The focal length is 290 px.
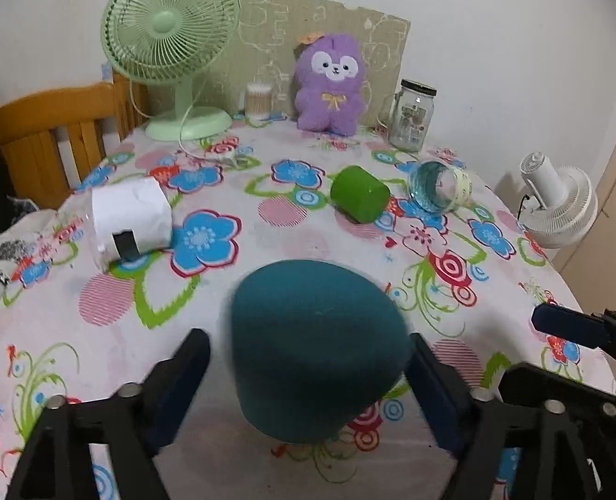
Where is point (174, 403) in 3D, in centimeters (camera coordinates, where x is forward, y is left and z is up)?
(7.2, 4.1, -4.7)

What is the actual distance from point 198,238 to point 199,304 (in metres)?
0.080

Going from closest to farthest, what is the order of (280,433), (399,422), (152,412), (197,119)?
1. (152,412)
2. (280,433)
3. (399,422)
4. (197,119)

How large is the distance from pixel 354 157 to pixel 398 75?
295 millimetres

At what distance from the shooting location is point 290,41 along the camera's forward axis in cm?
48.3

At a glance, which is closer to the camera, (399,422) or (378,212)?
(399,422)

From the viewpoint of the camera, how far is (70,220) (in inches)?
10.05

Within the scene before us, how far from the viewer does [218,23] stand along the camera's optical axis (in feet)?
1.001

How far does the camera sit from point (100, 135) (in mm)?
527

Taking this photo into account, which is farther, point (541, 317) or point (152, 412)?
point (541, 317)

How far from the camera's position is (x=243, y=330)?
0.271ft

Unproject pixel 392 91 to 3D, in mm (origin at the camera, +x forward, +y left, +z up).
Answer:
(576, -199, 373)

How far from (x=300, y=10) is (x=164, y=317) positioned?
604 millimetres

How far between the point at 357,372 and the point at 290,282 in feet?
0.126

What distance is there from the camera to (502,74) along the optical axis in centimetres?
52.8

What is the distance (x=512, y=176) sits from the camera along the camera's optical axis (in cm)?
75.2

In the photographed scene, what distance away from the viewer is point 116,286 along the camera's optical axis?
206 millimetres

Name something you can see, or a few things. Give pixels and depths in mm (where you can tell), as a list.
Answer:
- flowered tablecloth (217,350): 183 mm
- white paper-wrapped cup (133,220): 199 mm
- patterned cup (440,187): 350 mm
- wooden chair (54,132)
- dark teal cup (317,345): 78 mm
- green fan (170,48): 303 mm
